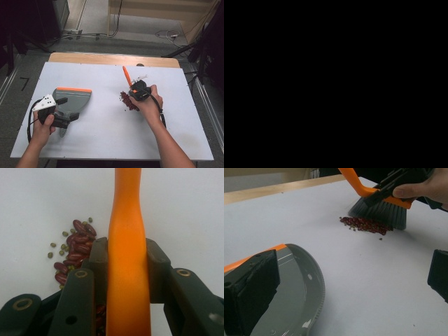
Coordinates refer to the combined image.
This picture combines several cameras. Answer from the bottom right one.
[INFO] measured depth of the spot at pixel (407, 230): 0.377 m
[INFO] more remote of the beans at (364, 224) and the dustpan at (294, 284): the beans
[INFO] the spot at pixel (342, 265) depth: 0.249 m
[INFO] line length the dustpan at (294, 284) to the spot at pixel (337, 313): 0.070 m
